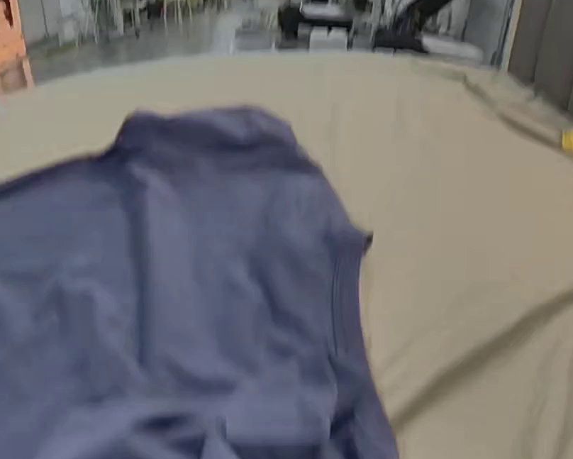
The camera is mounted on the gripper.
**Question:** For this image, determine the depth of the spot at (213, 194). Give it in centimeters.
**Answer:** About 38.8 centimeters.

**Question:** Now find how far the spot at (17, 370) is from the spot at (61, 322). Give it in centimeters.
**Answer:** About 4.8 centimeters.

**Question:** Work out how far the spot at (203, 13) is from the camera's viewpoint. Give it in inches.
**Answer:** About 227.3 inches.

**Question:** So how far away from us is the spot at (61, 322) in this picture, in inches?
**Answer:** About 10.4 inches.

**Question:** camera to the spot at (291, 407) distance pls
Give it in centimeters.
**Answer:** About 19.8 centimeters.

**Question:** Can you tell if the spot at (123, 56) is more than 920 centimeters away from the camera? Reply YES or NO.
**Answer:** NO.

